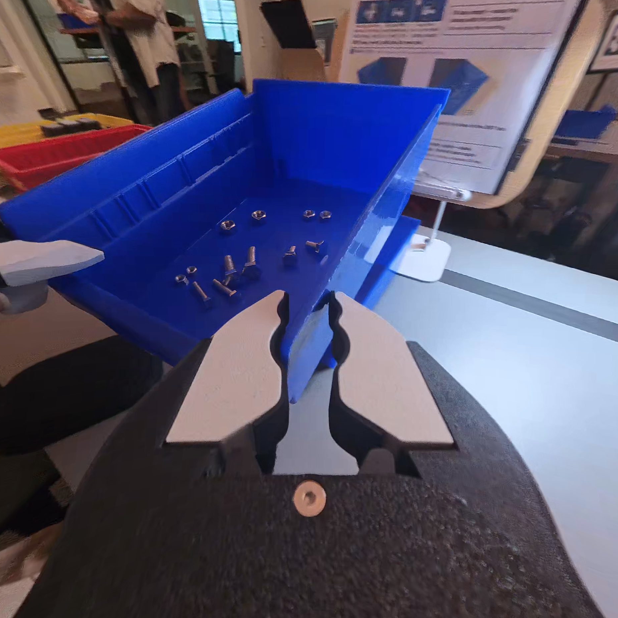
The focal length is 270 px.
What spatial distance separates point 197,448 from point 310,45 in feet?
7.583

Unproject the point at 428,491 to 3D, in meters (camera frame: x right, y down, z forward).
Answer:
(0.022, 0.034, 0.050)

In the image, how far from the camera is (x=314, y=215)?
0.307 meters

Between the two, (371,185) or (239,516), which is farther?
(371,185)

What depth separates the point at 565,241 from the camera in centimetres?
167.2

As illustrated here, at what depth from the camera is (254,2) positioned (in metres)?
3.922

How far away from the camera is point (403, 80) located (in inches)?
15.99

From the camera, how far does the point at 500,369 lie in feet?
1.223

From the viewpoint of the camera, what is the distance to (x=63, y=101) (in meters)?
3.874

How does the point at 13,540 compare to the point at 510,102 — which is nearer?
the point at 13,540

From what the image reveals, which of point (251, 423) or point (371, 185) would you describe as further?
point (371, 185)

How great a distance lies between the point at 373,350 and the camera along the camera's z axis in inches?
3.52

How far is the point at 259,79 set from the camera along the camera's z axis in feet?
0.982

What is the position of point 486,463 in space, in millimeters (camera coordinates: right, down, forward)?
(39, 34, 58)

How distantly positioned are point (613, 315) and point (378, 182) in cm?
47.1

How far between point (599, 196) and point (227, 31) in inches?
233.89

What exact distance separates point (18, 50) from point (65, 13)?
2302mm

